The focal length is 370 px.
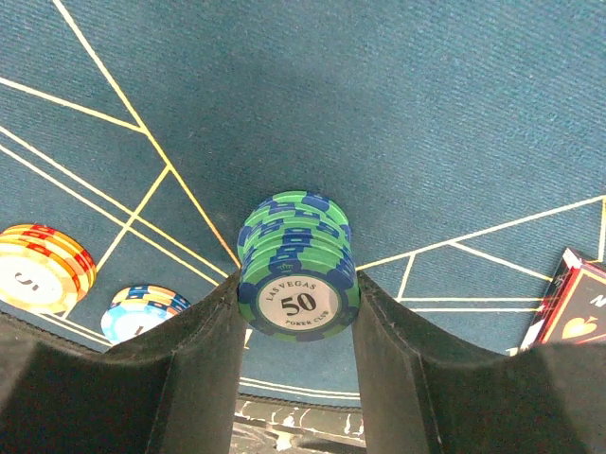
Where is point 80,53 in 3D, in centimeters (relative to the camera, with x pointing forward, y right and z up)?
(10.9, -6.6, 5.3)

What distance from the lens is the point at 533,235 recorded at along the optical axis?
14.7 cm

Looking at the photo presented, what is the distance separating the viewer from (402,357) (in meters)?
0.07

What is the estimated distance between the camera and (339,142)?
4.91 inches

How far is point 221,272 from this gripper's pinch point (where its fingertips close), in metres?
0.04

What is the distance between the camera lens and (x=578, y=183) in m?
0.13

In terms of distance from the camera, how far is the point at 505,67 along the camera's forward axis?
0.361 ft

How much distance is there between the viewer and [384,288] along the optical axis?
6.54 inches

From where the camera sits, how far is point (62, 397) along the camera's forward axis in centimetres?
3.9

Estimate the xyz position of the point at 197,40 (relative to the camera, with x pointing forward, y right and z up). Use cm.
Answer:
(10.6, -3.1, 5.5)

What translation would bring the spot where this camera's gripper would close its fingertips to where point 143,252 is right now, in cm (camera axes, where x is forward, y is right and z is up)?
(0.6, -6.5, 1.1)

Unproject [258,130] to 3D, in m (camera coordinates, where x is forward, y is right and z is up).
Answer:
(0.123, -0.015, 0.033)

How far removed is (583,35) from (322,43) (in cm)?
7.4

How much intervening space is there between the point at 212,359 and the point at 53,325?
0.14 metres

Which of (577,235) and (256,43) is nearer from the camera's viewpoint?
(256,43)

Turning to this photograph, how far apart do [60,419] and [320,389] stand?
195 mm

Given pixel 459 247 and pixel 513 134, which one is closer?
pixel 513 134

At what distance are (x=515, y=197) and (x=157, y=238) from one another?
14.0 centimetres

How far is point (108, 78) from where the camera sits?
113 mm

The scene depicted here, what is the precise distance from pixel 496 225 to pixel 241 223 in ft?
0.33

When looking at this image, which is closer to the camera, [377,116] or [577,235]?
[377,116]

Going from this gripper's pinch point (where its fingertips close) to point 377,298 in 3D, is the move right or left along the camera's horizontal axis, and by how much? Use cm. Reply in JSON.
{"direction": "right", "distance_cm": 2.4}

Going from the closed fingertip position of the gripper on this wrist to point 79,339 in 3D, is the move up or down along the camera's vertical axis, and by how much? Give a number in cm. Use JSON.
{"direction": "down", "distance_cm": 3.7}

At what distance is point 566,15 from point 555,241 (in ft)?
0.28

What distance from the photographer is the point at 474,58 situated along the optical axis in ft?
0.36
